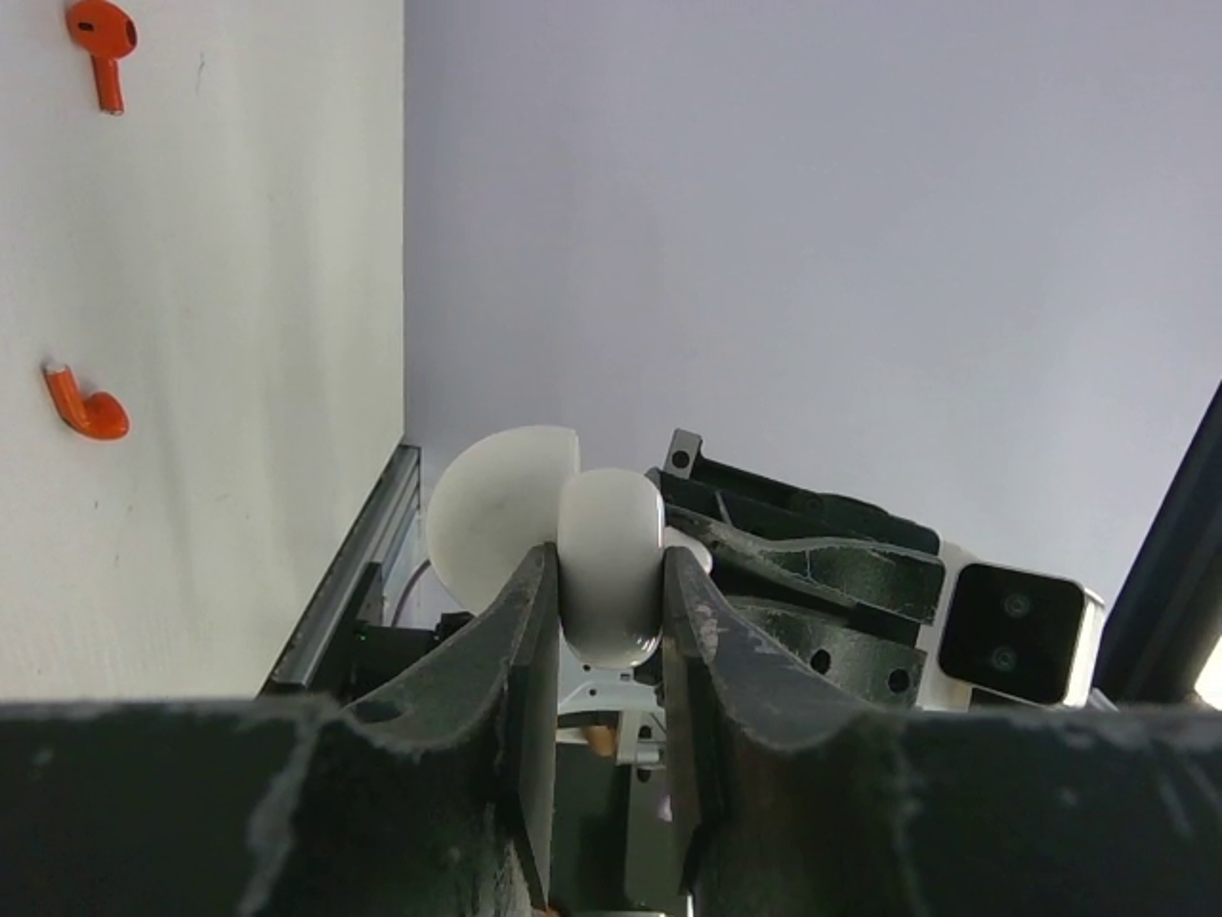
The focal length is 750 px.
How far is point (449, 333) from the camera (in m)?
0.77
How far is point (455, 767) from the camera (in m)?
0.05
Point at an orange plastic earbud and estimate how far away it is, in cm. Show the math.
Pixel: (100, 419)
Endpoints: (46, 383), (125, 433)
Span in the image = √((125 - 46)² + (433 - 383)²) = 93 px
Actual span ≈ 2.7 cm
Depth = focal length · actual span / span in the image = 750 · 2.7 / 93 = 21.8 cm
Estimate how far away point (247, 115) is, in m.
0.34
